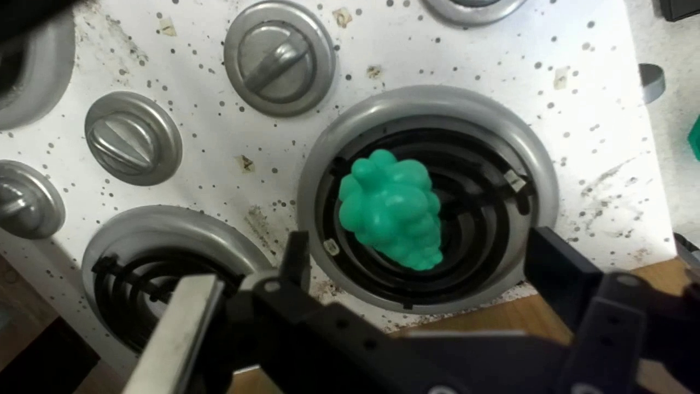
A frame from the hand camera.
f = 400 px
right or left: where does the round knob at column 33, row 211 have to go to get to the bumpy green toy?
right
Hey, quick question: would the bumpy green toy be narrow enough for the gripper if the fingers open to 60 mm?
yes
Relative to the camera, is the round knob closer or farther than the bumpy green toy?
farther
